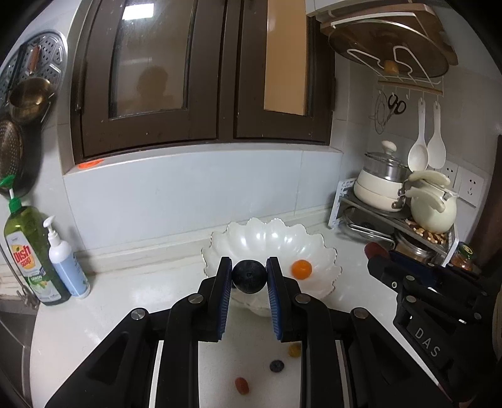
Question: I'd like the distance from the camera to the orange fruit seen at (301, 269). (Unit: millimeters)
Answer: It's about 387 mm away.

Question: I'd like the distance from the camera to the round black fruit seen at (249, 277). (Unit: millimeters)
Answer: It's about 111 mm away.

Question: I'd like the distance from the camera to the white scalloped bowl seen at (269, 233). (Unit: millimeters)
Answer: It's about 495 mm away.

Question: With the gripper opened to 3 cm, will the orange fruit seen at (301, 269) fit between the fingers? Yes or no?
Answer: no

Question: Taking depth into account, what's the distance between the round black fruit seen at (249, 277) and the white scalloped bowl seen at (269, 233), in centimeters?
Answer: 38.7 cm or so.

